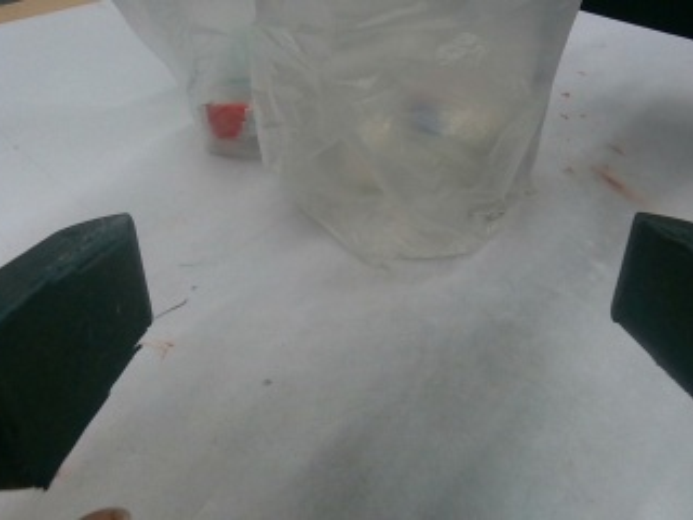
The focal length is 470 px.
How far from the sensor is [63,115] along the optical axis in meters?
0.246

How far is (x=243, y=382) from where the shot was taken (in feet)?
0.482

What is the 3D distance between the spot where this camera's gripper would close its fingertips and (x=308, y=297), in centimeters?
6.8

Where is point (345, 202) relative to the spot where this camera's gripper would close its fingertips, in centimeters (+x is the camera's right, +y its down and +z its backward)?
(-0.8, -2.0, -9.2)

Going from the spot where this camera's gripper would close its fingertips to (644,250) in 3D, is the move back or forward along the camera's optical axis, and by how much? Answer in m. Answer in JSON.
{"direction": "back", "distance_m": 0.030}

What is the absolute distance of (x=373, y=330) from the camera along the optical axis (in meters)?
0.161

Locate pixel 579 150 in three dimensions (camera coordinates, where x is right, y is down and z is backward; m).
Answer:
(0.121, -0.057, -0.240)

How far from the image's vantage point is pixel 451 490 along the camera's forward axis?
126 mm

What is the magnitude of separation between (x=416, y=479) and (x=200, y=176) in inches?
6.10

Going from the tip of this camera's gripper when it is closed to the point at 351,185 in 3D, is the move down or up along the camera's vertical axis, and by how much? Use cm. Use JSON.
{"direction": "up", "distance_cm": 2.6}

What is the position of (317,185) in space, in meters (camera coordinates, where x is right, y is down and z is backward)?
(-0.012, -0.031, -0.196)

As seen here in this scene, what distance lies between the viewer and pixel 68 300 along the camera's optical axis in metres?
0.065

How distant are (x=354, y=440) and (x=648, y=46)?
36.3 centimetres

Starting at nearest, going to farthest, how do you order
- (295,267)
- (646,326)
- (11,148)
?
(646,326) → (295,267) → (11,148)

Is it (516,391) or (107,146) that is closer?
(516,391)

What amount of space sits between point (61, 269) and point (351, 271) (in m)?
0.120

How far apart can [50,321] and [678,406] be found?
17.0cm

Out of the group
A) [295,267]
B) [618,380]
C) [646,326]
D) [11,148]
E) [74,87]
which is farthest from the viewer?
[74,87]

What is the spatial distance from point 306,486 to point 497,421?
0.193ft

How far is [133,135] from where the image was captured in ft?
0.769

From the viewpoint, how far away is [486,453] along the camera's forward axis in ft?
0.437

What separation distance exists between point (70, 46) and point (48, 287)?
31.3 centimetres

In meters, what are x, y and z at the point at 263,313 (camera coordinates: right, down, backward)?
(-0.029, 0.018, -0.165)

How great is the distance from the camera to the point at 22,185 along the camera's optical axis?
208 mm

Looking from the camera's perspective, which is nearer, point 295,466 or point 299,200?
point 295,466

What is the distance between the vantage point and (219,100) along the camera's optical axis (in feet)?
0.744

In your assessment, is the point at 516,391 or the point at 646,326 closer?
the point at 646,326
